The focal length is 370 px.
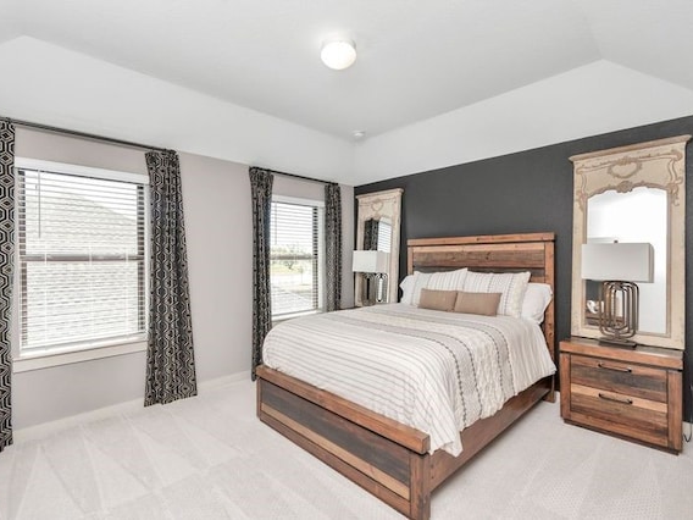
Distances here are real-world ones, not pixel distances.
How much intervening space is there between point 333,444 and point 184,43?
9.34 ft

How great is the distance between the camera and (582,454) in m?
2.52

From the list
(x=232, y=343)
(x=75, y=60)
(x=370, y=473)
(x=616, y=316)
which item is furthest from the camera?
(x=232, y=343)

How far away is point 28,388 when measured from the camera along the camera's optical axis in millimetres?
2744

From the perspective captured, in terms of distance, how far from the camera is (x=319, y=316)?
10.6 feet

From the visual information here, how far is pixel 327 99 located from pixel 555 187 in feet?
7.46

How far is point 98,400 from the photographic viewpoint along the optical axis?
3058 millimetres

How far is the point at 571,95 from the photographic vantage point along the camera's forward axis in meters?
3.06

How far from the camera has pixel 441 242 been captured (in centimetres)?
427

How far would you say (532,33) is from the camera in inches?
96.7

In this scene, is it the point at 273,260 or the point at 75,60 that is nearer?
the point at 75,60

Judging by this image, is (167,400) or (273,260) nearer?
(167,400)

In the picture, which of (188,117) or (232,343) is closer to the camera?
(188,117)

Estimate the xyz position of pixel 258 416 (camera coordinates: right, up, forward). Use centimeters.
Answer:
(-73, -129, 303)

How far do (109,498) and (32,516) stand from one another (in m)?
0.34

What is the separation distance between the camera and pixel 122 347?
3.20m

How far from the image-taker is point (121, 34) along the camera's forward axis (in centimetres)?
240

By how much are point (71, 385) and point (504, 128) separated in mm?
4395

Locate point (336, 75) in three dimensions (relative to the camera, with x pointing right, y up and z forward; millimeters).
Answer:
(-87, 1500, 3005)

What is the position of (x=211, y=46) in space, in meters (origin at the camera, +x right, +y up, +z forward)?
(-0.94, 1.49, 2.56)

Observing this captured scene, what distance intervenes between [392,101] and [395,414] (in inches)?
109

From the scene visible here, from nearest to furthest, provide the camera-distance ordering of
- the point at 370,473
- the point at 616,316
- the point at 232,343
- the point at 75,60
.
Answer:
the point at 370,473 → the point at 75,60 → the point at 616,316 → the point at 232,343

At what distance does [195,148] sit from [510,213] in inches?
126
